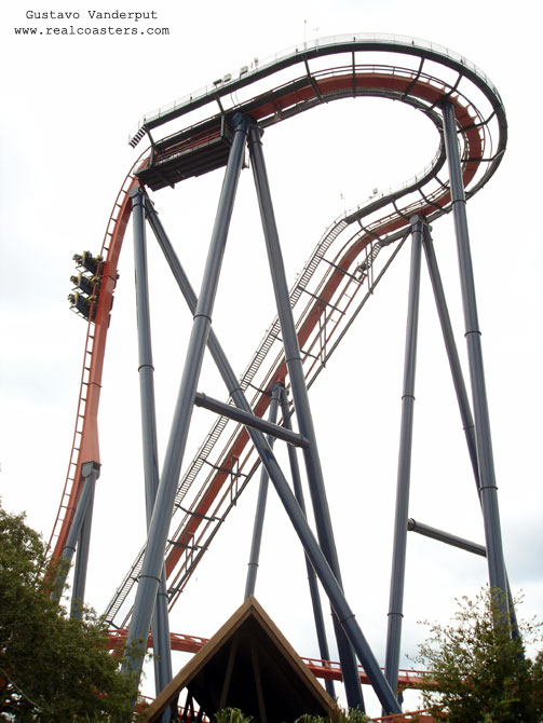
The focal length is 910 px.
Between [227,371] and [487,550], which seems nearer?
[487,550]

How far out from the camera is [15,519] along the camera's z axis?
13766 mm

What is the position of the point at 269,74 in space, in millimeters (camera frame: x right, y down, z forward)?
(-43, -5660, 17891)

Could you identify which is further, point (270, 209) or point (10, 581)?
point (270, 209)

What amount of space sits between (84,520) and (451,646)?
1123 cm

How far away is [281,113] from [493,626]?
36.5 ft

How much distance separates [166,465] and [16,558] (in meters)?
2.58

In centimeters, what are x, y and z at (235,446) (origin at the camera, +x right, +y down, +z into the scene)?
(-91, 216, 2312)

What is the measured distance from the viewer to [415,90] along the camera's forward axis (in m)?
18.2

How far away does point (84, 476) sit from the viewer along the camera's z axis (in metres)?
21.3

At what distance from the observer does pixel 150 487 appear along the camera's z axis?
16812 millimetres

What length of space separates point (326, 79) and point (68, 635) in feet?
38.2

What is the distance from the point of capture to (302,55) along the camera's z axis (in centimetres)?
1750

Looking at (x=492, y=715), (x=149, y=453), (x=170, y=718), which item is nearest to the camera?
(x=492, y=715)

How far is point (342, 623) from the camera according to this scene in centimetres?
1514

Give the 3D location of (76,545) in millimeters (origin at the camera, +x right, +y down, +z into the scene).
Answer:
(-4452, 4193, 20641)

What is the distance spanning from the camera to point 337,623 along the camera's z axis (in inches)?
634

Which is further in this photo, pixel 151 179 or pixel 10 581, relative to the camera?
pixel 151 179

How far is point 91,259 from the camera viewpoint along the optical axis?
24.5 meters

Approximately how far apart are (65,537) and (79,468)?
164cm

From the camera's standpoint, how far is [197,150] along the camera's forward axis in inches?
743

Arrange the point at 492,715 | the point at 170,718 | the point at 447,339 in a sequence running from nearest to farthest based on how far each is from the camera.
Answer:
the point at 492,715
the point at 170,718
the point at 447,339

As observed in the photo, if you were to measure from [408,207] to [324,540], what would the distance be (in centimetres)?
940
